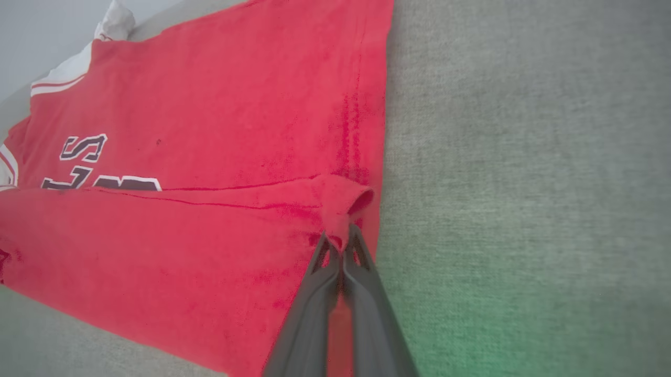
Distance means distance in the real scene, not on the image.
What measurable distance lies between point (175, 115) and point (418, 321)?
20.1 cm

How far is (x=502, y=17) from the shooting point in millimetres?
133

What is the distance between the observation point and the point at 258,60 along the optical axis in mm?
172

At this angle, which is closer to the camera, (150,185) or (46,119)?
(150,185)

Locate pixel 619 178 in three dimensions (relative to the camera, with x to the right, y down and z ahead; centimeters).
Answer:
(11.4, -0.4, 9.8)

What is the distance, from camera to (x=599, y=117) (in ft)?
0.35

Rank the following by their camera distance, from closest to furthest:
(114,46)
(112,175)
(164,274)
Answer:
(164,274)
(112,175)
(114,46)

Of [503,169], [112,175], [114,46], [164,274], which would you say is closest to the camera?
[503,169]

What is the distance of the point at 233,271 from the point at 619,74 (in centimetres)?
20.5

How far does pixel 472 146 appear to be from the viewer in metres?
0.12

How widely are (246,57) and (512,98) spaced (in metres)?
0.16

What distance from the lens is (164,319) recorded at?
146mm

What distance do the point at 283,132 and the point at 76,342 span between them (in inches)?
8.77

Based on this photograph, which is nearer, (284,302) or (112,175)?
(284,302)

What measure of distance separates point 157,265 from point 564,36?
9.93 inches

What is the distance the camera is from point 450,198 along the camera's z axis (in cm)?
11.6

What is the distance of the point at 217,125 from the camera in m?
0.17

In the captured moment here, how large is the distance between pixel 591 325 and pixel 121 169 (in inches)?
11.05

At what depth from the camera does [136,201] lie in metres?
0.17

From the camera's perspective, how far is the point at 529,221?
104mm

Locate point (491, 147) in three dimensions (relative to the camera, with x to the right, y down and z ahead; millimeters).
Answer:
(71, -18, 116)

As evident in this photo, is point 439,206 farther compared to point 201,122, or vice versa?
point 201,122

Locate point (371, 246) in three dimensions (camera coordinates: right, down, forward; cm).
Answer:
(1.7, 2.8, 12.1)
